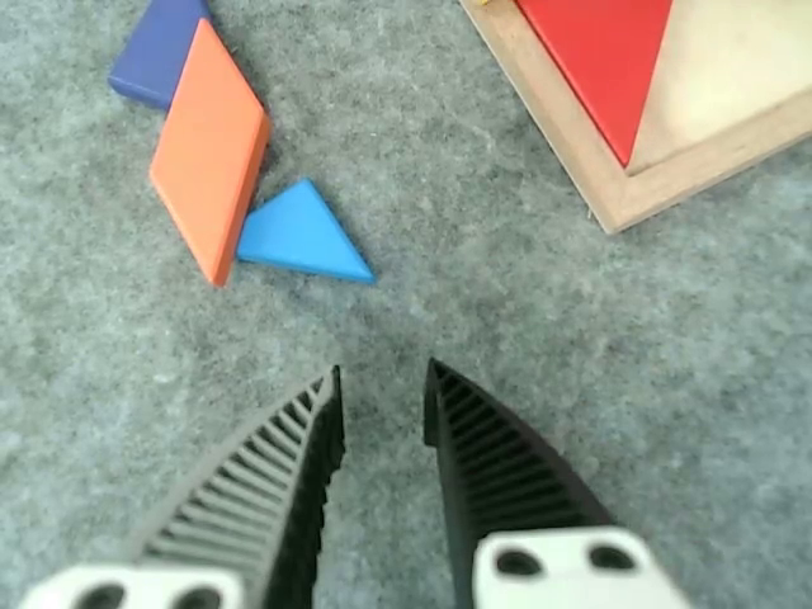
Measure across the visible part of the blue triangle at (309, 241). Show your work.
Physical size: about 2.1 cm
Edges: (304, 272), (319, 193)
Apparent size = sqrt((319 - 304)^2 + (272 - 193)^2) = 80 px
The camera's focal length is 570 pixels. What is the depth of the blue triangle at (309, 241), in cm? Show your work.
Distance = focal length * physical size / apparent size = 570 * 2.1 / 80 = 15.0 cm
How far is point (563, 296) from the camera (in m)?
0.153
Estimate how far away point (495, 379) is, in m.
0.148
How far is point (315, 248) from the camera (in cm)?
14.8
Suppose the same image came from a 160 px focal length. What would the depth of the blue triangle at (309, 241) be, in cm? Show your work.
Distance = focal length * physical size / apparent size = 160 * 2.1 / 80 = 4.2 cm
